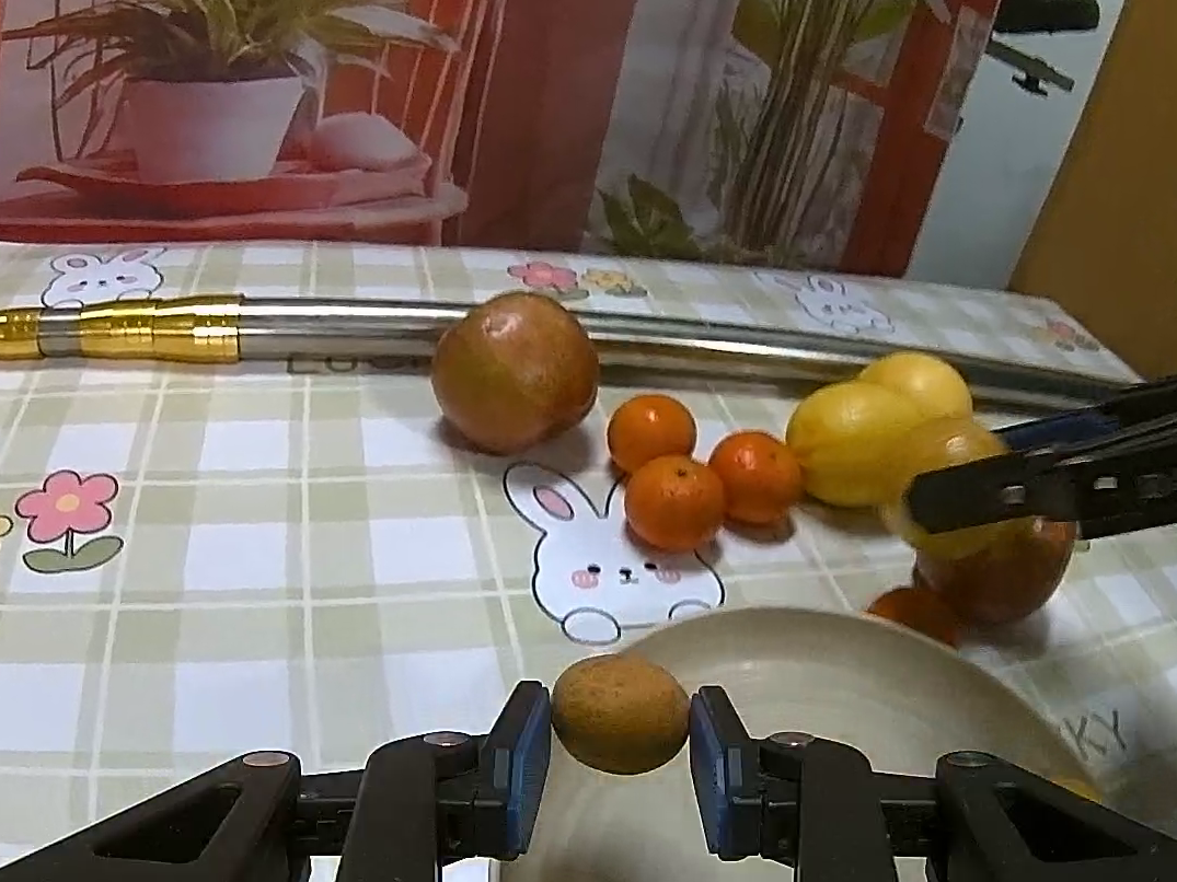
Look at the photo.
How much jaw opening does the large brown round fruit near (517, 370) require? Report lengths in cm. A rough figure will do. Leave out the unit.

6

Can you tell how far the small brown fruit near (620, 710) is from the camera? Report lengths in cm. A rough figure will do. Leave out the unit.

15

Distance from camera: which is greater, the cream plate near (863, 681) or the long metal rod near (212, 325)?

long metal rod

